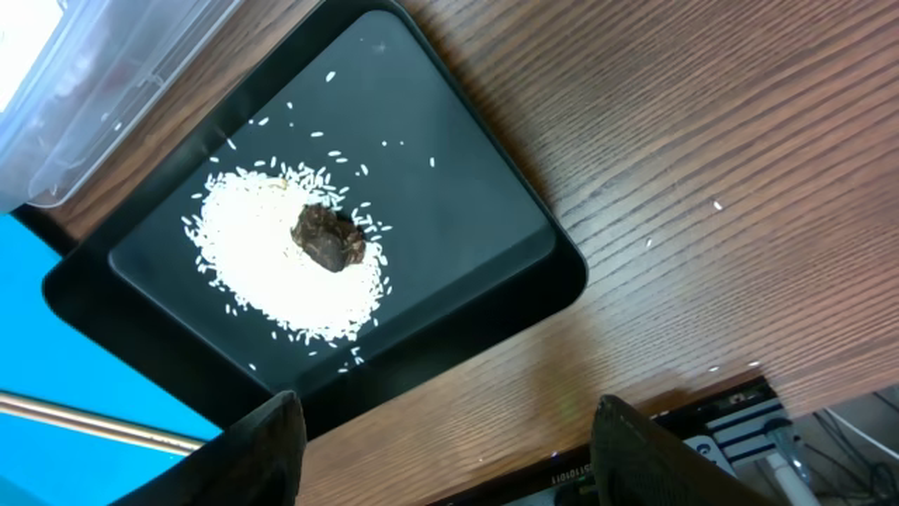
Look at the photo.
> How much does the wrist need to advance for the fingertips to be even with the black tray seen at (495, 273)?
It's 18.4 cm.
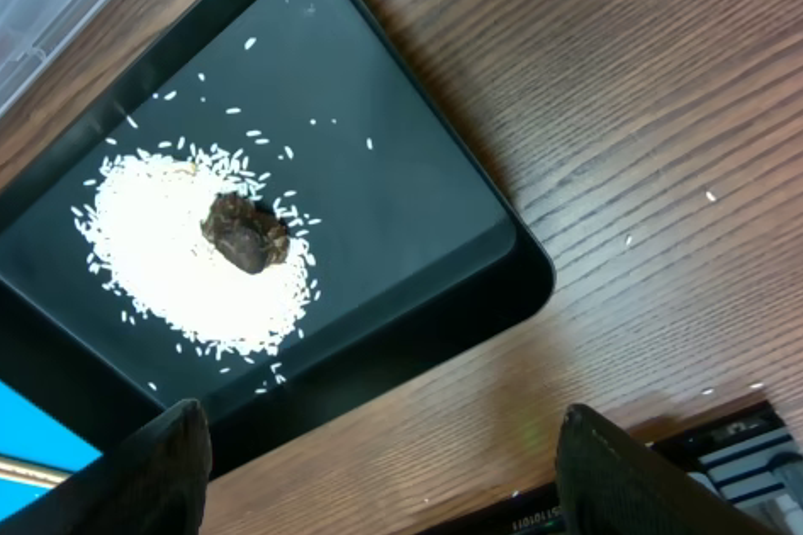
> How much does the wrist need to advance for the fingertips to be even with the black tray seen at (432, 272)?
It's 18.3 cm.
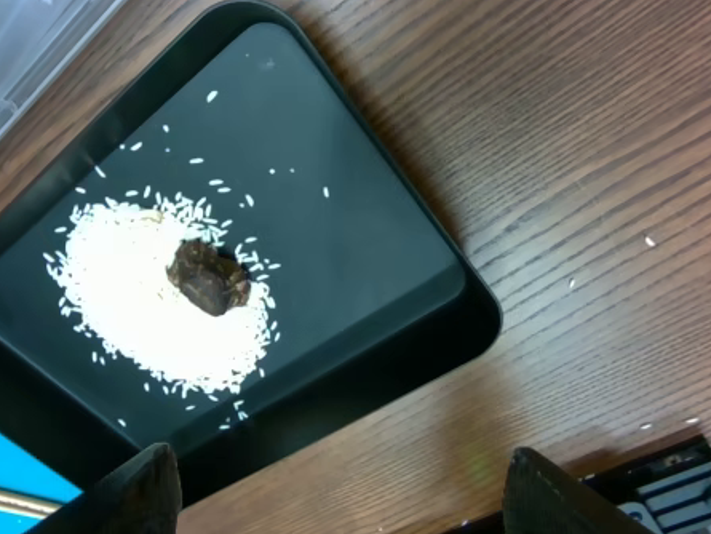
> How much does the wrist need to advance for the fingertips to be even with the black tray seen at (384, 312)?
It's 18.4 cm.
